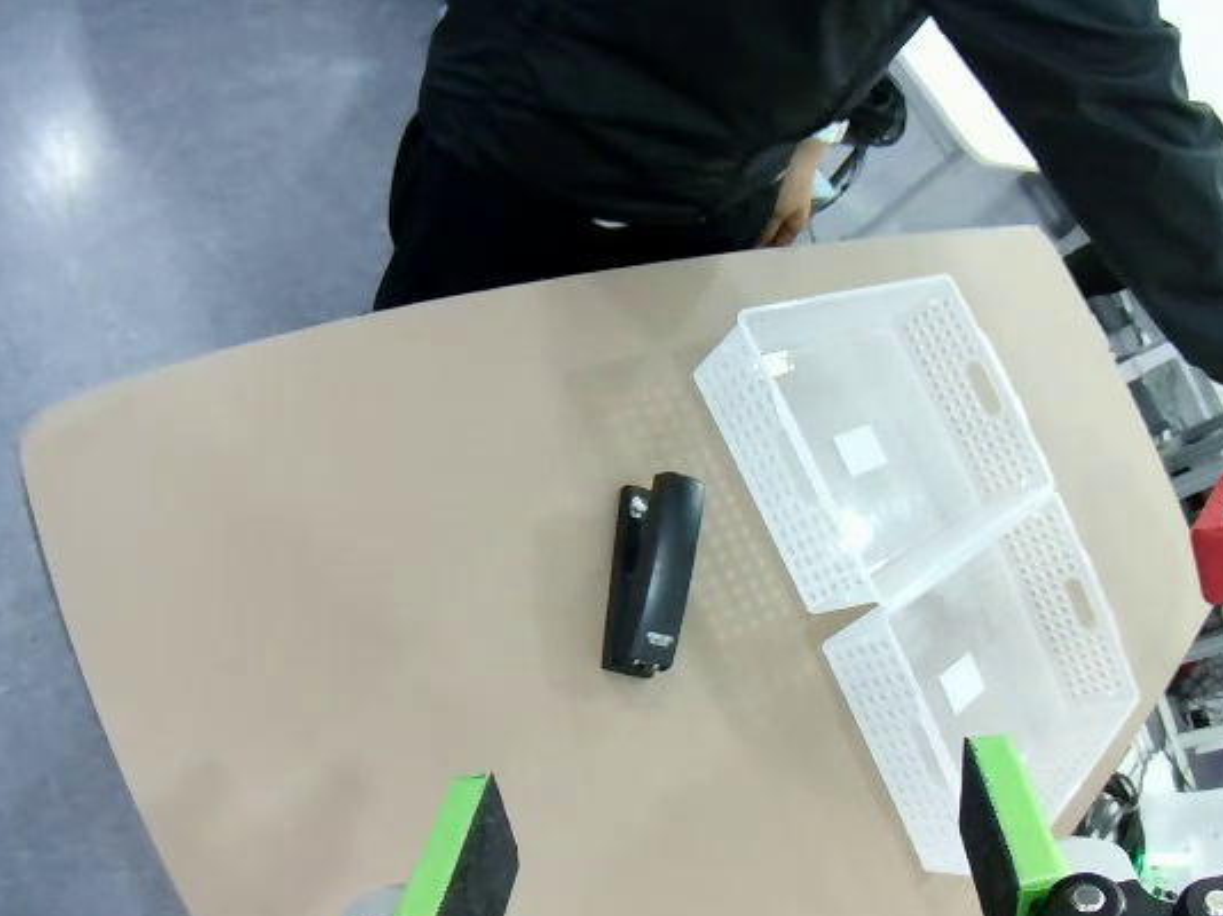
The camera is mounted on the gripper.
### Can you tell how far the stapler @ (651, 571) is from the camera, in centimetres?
~46.2 cm

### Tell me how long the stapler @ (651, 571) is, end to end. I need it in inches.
~4.6 in

